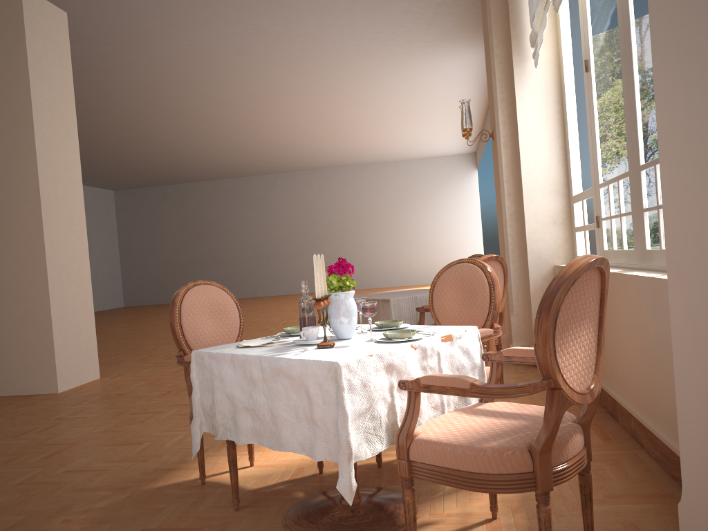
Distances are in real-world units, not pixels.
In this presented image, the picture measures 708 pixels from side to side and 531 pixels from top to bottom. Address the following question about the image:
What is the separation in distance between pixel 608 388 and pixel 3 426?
4.01 meters

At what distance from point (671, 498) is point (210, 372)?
1749mm

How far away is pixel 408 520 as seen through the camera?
1.83m

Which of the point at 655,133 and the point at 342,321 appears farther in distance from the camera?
the point at 655,133

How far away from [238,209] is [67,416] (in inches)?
642

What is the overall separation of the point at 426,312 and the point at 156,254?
17956mm

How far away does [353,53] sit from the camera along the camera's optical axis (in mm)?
9041

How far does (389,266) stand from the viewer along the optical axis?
19654 millimetres

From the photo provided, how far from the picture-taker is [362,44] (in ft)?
28.5

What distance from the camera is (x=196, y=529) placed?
2.32 metres

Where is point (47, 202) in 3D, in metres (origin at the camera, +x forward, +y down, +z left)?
(5.50, -0.63, 2.75)

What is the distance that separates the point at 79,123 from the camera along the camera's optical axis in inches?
462

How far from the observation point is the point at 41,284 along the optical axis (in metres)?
5.44

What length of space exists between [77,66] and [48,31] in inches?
126

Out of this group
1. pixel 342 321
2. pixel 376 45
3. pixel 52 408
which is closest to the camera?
pixel 342 321

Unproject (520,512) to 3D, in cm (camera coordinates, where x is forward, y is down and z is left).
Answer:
(224, 87, -61)

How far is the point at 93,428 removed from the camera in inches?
159

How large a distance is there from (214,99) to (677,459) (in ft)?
32.8

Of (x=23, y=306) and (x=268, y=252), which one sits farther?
(x=268, y=252)

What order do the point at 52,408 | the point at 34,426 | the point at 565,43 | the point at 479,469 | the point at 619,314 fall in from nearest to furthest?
the point at 479,469 → the point at 619,314 → the point at 34,426 → the point at 565,43 → the point at 52,408

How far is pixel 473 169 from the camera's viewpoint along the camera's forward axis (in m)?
19.1

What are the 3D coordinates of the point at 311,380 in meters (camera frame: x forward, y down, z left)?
(1.85, 0.33, 0.13)

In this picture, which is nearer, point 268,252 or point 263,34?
point 263,34
